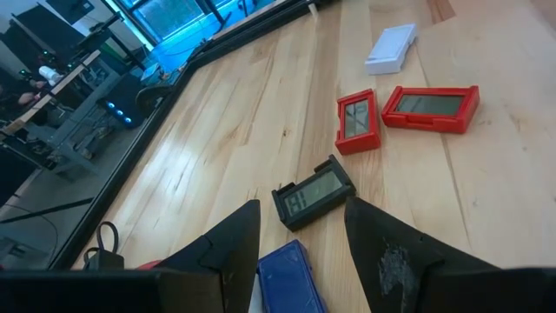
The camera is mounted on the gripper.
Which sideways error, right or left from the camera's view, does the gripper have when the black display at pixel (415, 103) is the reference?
left

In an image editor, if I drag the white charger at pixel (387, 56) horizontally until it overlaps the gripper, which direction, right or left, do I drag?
left

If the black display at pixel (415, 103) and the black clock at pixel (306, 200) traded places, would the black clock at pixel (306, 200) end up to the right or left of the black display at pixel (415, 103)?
right

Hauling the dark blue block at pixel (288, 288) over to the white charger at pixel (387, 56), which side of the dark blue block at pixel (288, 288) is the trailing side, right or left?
left

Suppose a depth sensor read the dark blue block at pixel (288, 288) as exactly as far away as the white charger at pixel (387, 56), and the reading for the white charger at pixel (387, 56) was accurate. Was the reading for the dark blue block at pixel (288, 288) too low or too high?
too high

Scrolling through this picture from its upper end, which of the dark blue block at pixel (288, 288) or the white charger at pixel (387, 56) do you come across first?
the white charger

